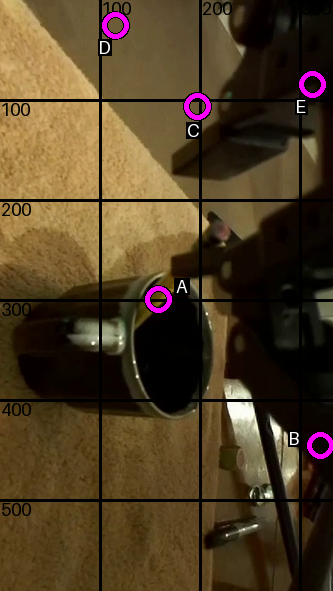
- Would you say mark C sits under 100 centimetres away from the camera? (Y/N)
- N
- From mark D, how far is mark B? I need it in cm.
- About 180.2 centimetres, straight-line.
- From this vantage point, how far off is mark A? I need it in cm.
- 23.7 centimetres from the camera.
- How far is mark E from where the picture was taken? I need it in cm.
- About 9.2 centimetres from the camera.
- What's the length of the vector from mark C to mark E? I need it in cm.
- roughly 208.9 centimetres
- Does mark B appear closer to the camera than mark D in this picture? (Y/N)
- Y
